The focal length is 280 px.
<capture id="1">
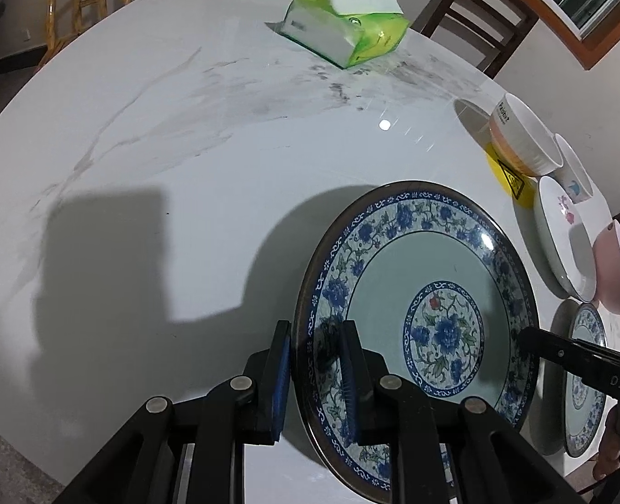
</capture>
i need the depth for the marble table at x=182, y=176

That's 162 millimeters.

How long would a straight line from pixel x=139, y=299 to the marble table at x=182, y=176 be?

approx 80 millimeters

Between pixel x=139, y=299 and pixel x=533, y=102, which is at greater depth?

Pixel x=533, y=102, by depth.

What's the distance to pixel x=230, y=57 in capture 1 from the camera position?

218 millimeters, roughly.

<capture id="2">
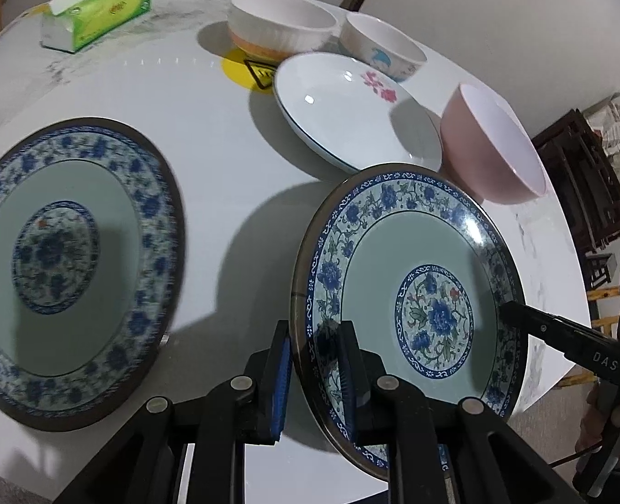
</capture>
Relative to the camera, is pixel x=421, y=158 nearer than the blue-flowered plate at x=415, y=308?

no

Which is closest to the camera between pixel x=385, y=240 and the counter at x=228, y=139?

The nearer one is pixel x=385, y=240.

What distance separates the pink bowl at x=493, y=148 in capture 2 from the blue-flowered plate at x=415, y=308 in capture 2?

I'd say 160 millimeters.

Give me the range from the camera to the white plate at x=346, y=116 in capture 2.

Its depth is about 255 millimeters.

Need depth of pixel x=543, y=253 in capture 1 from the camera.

It's roughly 246 millimeters from the lens.

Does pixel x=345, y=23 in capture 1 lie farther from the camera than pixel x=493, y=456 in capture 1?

yes

